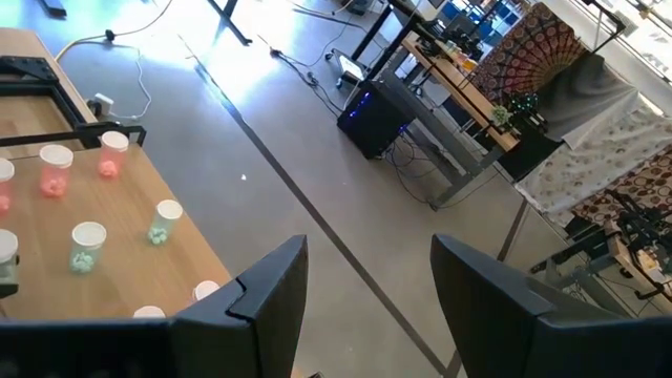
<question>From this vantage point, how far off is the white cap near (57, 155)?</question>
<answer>34.3 centimetres</answer>
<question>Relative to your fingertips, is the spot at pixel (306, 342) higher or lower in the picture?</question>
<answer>lower</answer>
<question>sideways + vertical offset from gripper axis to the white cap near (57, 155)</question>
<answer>left by 30.2 centimetres; down by 3.3 centimetres</answer>
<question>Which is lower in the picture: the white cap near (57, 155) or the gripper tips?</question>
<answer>the gripper tips</answer>
